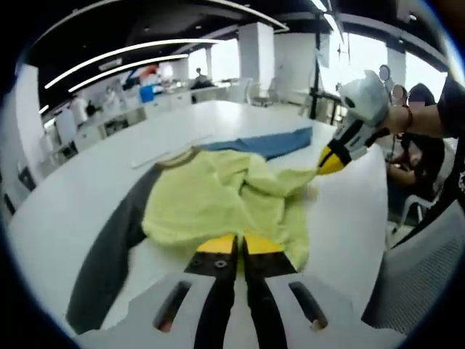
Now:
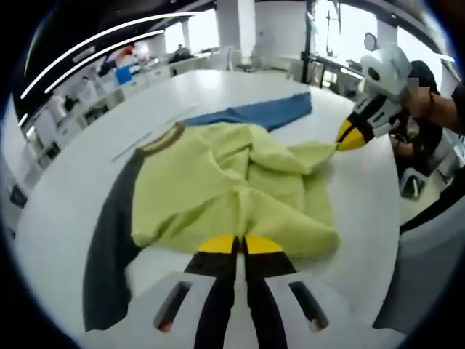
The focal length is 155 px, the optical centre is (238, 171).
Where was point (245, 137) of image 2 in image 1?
[245, 163]
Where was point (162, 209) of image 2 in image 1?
[171, 209]
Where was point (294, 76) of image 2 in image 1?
[307, 111]
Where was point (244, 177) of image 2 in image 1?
[238, 195]
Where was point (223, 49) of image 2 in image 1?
[242, 81]
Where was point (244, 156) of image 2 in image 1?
[240, 178]
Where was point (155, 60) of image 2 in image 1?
[178, 84]
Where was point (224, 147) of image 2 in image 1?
[228, 169]
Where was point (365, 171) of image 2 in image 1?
[350, 195]
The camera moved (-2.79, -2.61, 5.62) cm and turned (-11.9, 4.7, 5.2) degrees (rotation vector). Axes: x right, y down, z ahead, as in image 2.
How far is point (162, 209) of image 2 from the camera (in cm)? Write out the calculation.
Match in image 1: (171, 209)
Lens distortion: too large to triangulate
Depth ≈ 19.3 cm
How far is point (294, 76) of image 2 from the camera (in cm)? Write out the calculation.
Match in image 1: (307, 111)
Lens distortion: too large to triangulate
Depth ≈ 165.1 cm
